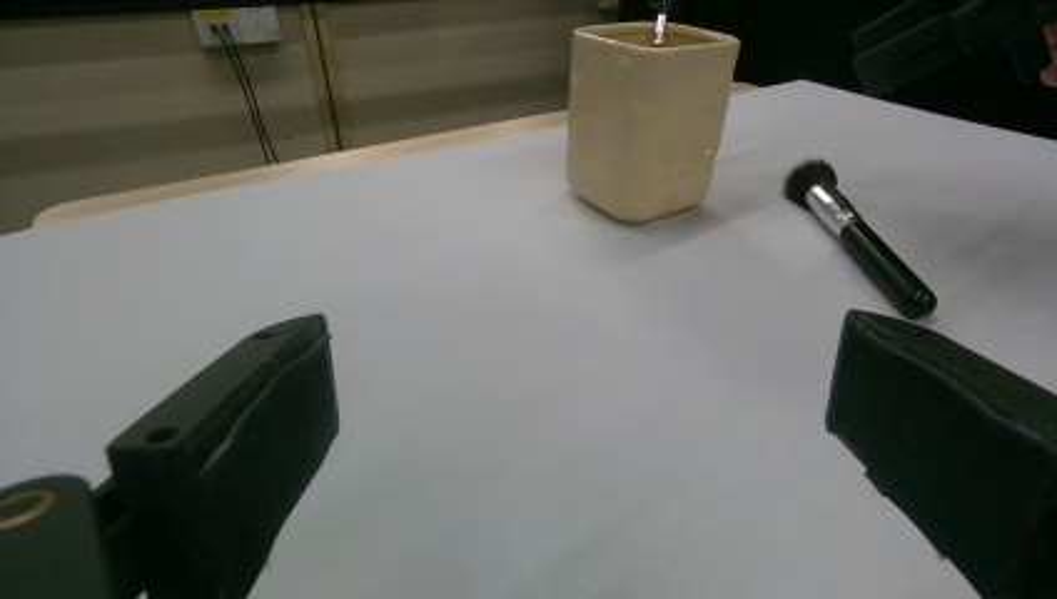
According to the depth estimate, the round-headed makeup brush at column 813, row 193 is 36.7 cm from the camera.
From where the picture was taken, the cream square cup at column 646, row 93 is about 30.1 cm away.
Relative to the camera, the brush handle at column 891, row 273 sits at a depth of 28.8 cm.
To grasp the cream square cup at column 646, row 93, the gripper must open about 9.5 cm.
